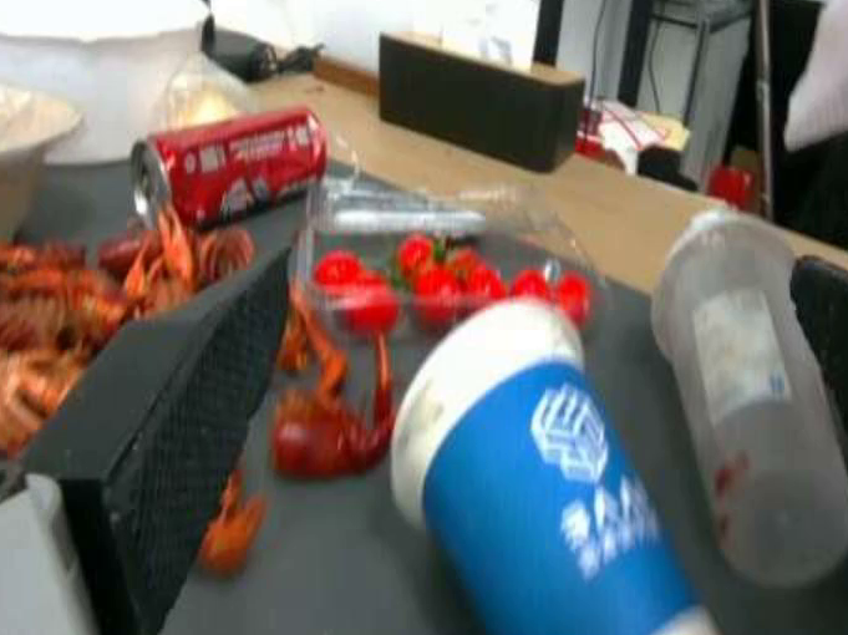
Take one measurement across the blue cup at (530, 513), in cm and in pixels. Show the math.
True size ≈ 7.1 cm
Edge pixels: (444, 554), (629, 468)
Size in the image = √((629 − 444)² + (554 − 468)²) = 204 px
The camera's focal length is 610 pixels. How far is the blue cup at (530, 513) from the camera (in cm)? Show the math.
Depth = focal length × true size ÷ size in the image = 610 × 7.1 ÷ 204 = 21.2 cm
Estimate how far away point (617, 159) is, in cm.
109.9
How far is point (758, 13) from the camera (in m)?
2.329
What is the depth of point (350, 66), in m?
0.838
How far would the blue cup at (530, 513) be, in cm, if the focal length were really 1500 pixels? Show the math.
Depth = focal length × true size ÷ size in the image = 1500 × 7.1 ÷ 204 = 52.2 cm
